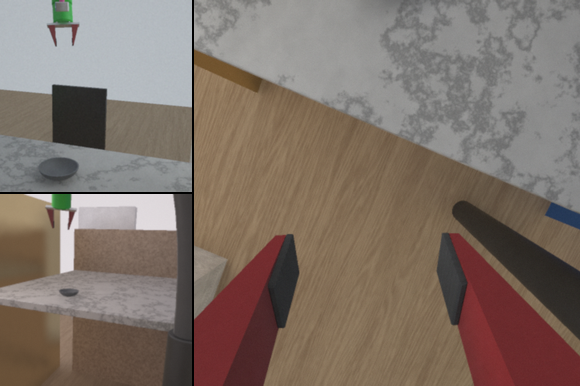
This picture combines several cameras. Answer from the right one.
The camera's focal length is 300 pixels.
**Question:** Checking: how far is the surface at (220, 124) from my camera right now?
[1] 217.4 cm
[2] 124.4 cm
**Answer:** [2] 124.4 cm

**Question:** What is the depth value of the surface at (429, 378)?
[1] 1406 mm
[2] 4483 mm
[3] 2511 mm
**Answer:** [1] 1406 mm

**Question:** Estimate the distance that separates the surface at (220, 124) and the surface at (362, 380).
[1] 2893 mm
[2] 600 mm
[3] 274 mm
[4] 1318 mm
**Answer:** [4] 1318 mm

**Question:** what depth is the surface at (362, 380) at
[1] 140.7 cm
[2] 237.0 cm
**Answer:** [1] 140.7 cm

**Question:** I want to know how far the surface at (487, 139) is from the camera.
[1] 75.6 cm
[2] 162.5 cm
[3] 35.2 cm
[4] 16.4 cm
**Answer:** [3] 35.2 cm

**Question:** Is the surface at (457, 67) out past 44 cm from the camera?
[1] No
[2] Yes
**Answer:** [1] No

